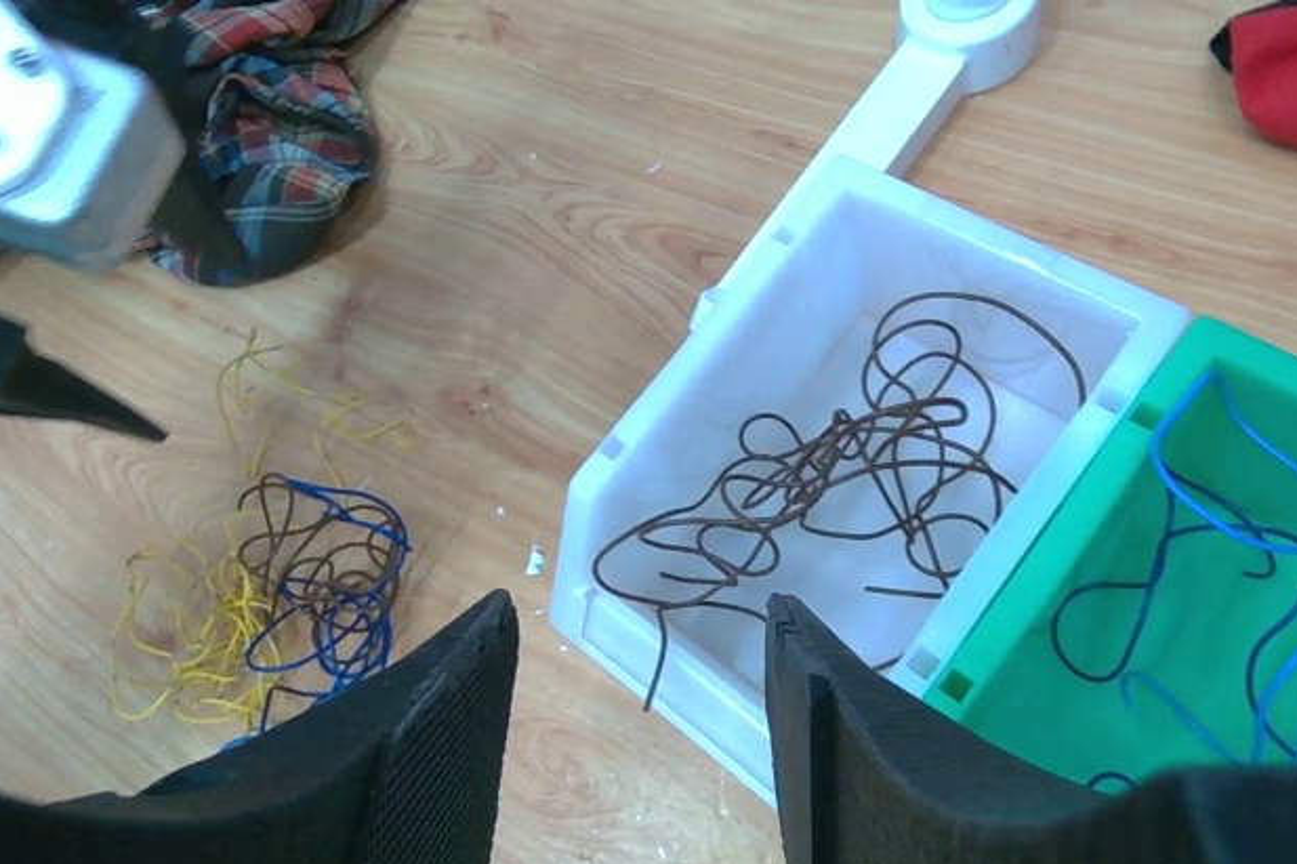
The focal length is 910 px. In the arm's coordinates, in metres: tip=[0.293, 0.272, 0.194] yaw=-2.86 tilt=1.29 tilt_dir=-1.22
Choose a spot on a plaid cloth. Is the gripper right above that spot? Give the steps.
Plaid cloth: at (289, 152)
Going straight down, the gripper lands at: (784, 763)
Offset right in the picture: about -0.223 m
Offset up in the picture: about 0.289 m
Picture right, in the arm's axes = (cos(yaw), sin(yaw)) = (cos(-2.86), sin(-2.86)) = (-0.961, -0.278)
Picture up, in the arm's axes = (-sin(yaw), cos(yaw)) = (0.278, -0.961)
Move = offset right * picture right + offset up * picture up = -0.223 * (-0.961, -0.278) + 0.289 * (0.278, -0.961) = (0.295, -0.216) m
Goal = tip + move = (0.293, 0.272) + (0.295, -0.216) = (0.588, 0.056) m
Distance to move = sqrt(0.295^2 + (-0.216)^2) = 0.366 m
Lined up (within 0.02 m)? 0.366 >= 0.02, so no
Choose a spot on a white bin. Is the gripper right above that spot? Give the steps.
White bin: at (869, 242)
Going straight down, the gripper lands at: (784, 763)
Offset right in the picture: about 0.045 m
Offset up in the picture: about 0.159 m
Picture right, in the arm's axes = (cos(yaw), sin(yaw)) = (cos(-2.86), sin(-2.86)) = (-0.961, -0.278)
Picture up, in the arm's axes = (-sin(yaw), cos(yaw)) = (0.278, -0.961)
Move = offset right * picture right + offset up * picture up = 0.045 * (-0.961, -0.278) + 0.159 * (0.278, -0.961) = (0.001, -0.165) m
Goal = tip + move = (0.293, 0.272) + (0.001, -0.165) = (0.294, 0.107) m
Distance to move = sqrt(0.001^2 + (-0.165)^2) = 0.165 m
Lined up (within 0.02 m)? 0.165 >= 0.02, so no
